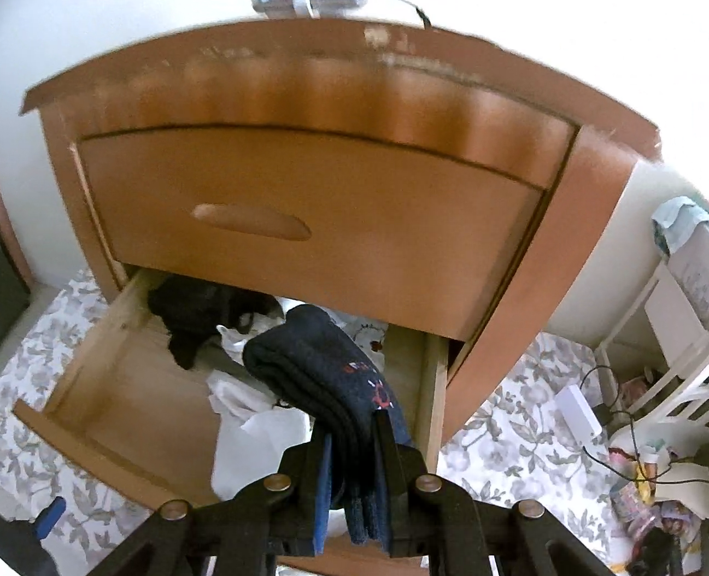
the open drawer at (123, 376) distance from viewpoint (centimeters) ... 30.6
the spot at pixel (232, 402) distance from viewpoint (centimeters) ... 23.5
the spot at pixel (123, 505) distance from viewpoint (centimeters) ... 32.4
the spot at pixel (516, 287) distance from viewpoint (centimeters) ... 21.5
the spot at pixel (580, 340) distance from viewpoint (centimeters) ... 67.6
